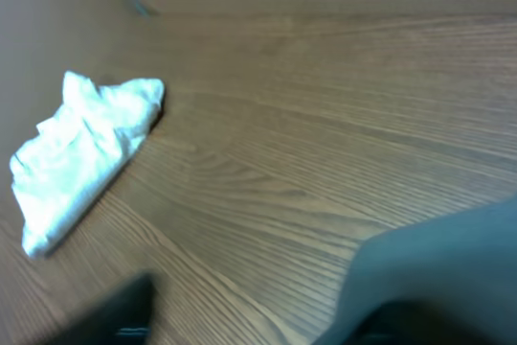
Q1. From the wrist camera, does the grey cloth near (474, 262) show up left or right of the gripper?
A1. right

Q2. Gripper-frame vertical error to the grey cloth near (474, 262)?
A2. 0.089 metres down

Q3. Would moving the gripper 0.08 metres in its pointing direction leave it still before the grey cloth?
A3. yes

